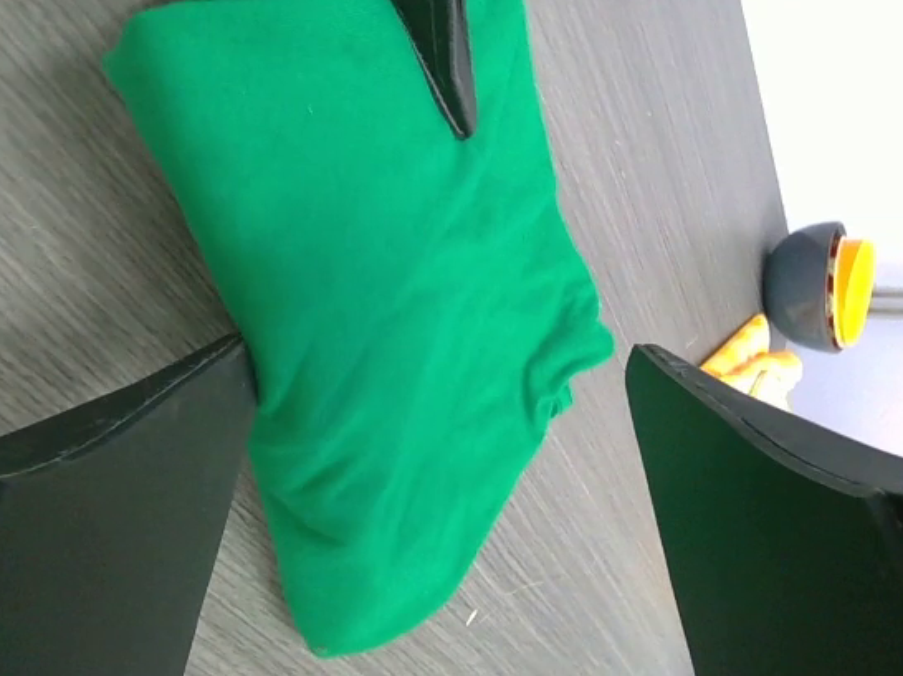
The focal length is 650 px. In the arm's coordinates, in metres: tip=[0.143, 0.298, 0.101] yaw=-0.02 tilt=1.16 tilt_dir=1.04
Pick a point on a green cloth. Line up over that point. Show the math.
Green cloth: at (437, 418)
Where the gripper would land: (338, 353)
Gap right in the image ≈ 0.062 m
Gap up in the image ≈ -0.027 m
Image right, in the arm's axes = (cos(yaw), sin(yaw)) = (cos(-0.02), sin(-0.02)) = (1.000, -0.020)
Image up, in the arm's axes = (-sin(yaw), cos(yaw)) = (0.020, 1.000)
Move = gap right · image right + gap up · image up = 0.062 · (1.000, -0.020) + (-0.027) · (0.020, 1.000) = (0.061, -0.028) m
New position = tip + move = (0.143, 0.298) + (0.061, -0.028) = (0.204, 0.270) m
Distance to move = √(0.061² + (-0.028)²) = 0.067 m
Already lined up (within 0.02 m)? 0.067 ≥ 0.02, so no
